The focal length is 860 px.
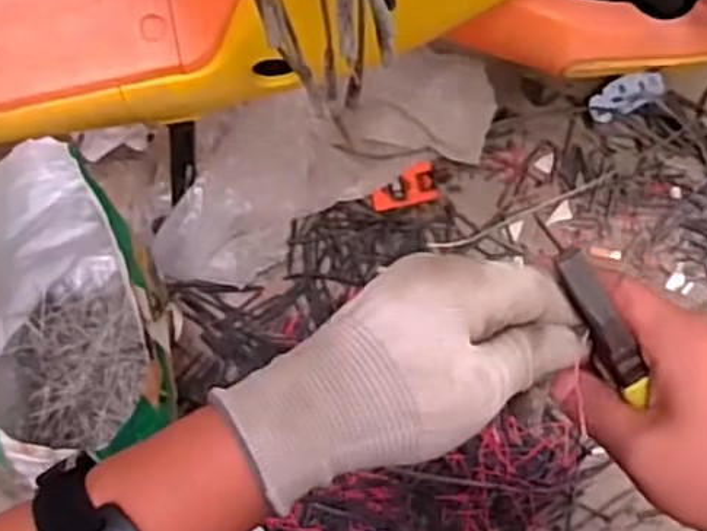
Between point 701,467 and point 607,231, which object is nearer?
point 701,467

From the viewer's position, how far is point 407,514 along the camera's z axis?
0.806 metres

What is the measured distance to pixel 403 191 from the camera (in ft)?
3.136

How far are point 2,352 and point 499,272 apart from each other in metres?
0.632

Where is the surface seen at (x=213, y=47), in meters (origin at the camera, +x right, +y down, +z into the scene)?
(-0.113, -0.175, 0.726)

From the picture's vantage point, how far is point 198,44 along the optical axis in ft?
2.388

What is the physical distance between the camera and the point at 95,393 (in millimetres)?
762

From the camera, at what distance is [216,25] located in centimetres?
72.4

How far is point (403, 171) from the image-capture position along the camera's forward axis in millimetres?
962

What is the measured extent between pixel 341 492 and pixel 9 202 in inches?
15.84

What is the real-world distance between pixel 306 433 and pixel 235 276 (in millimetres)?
613

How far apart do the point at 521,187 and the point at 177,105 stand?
399 mm

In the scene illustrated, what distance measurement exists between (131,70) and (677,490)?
562 mm

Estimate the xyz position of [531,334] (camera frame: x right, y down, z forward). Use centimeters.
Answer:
(7.3, 2.9, 35.1)

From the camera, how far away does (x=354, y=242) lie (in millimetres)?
938

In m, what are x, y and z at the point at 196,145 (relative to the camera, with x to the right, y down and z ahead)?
(-0.161, -0.120, 0.905)

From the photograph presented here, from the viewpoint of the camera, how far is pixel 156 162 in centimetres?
94.7

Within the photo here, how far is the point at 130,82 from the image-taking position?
740mm

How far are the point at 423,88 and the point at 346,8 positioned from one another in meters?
0.471
